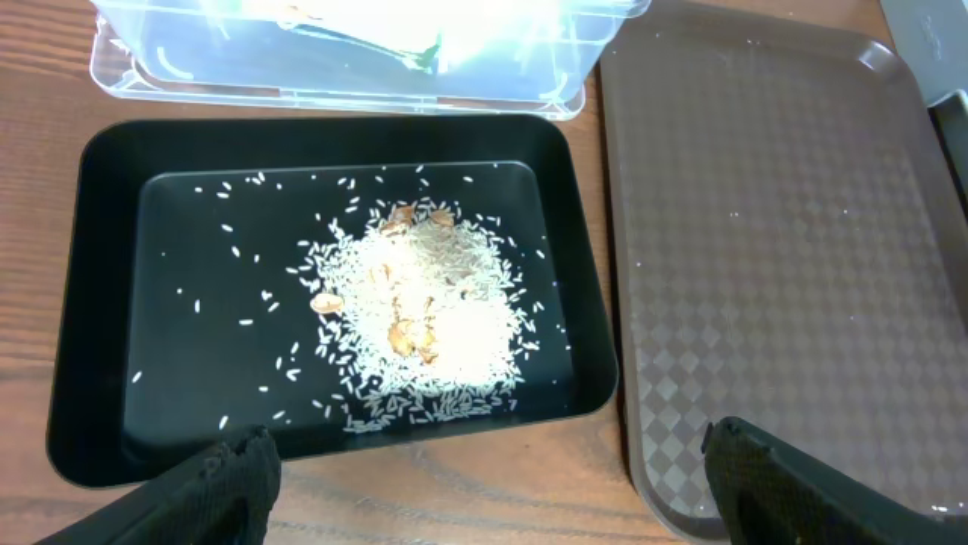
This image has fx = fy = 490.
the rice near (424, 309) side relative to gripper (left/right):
left
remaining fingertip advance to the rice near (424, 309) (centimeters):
18
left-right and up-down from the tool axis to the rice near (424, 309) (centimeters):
left 4, down 8
